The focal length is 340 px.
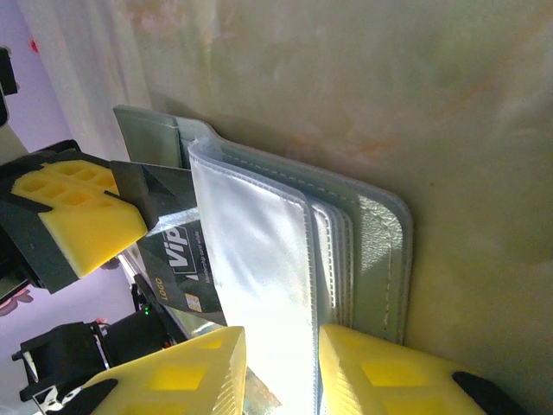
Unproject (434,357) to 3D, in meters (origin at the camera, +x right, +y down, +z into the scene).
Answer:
(0.032, 0.031, 0.069)

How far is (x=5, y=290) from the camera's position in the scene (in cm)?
17.5

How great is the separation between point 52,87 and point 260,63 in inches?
24.91

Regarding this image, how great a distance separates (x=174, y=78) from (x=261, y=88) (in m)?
0.058

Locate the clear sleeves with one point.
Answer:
(259, 259)

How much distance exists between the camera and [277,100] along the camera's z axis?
8.2 cm

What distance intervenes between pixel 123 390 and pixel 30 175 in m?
0.146

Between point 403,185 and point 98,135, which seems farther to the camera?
point 98,135

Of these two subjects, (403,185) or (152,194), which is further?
(152,194)

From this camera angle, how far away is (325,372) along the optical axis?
0.089 metres

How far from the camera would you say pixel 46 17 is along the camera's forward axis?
0.329 meters

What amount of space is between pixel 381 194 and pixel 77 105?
16.55 inches

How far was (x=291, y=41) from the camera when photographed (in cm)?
7.1

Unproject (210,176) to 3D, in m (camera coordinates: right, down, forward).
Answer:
(-0.021, -0.009, 0.102)

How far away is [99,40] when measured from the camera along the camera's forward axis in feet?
0.641

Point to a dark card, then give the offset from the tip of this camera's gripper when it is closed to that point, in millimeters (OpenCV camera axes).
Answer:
[177, 259], offset (-49, -12, 64)

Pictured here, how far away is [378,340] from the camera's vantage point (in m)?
0.078

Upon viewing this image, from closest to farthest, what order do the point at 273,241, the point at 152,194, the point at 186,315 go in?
the point at 273,241
the point at 152,194
the point at 186,315

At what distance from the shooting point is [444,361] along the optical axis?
0.067 m
